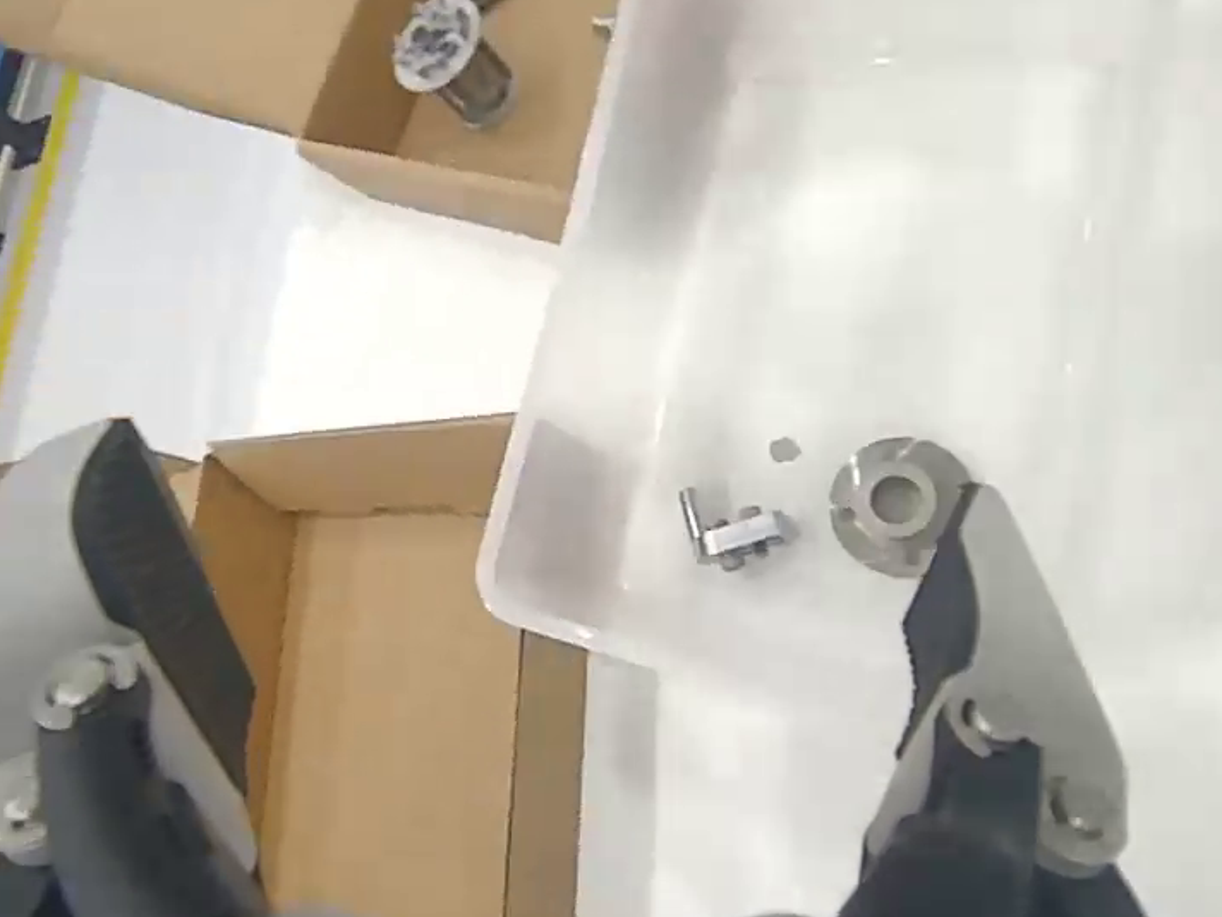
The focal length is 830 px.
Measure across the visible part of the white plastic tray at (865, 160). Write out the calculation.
True size ≈ 21.0 cm
Opposite edges: (579, 176), (1109, 310)
Size in the image = √((1109 − 579)² + (310 − 176)²) = 547 px
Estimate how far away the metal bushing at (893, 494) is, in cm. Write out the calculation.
True size ≈ 5.3 cm
Opposite edges: (860, 563), (921, 440)
Size in the image = √((921 − 860)² + (563 − 440)²) = 137 px
Distance from the camera = focal length × true size / size in the image = 830 × 5.3 / 137 = 32.1 cm
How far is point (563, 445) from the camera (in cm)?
36.1
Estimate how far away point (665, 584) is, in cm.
36.9
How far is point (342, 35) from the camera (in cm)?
46.1
